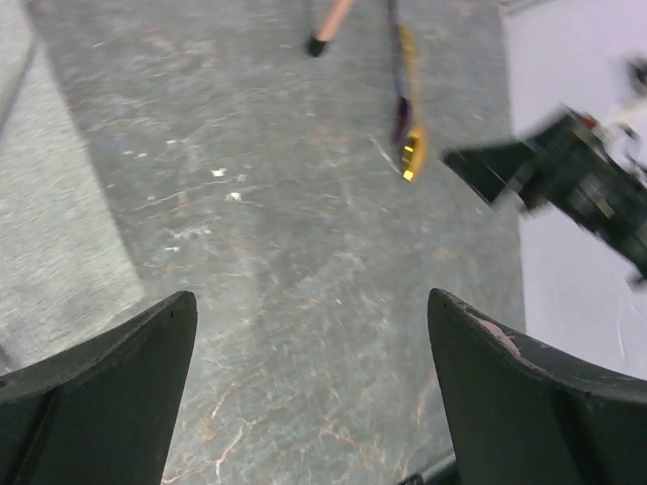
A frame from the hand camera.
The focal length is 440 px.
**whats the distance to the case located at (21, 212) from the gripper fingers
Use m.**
0.225

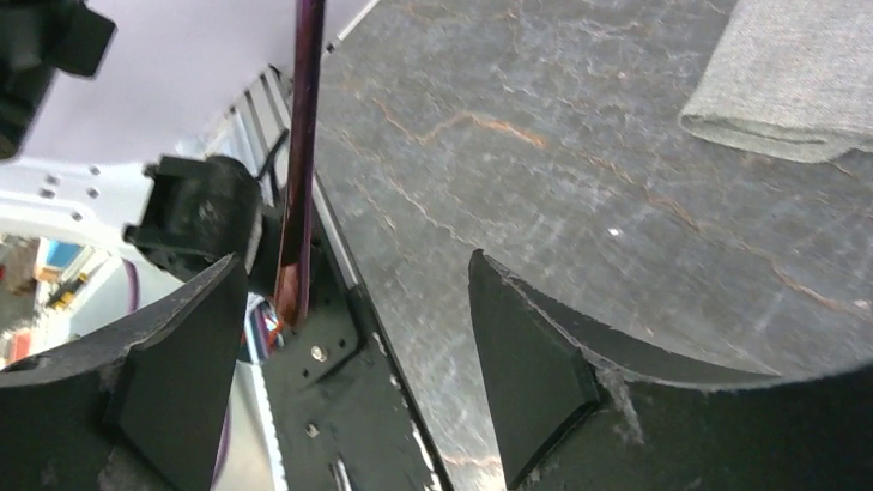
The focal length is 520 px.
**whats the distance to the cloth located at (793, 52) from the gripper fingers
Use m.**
0.248

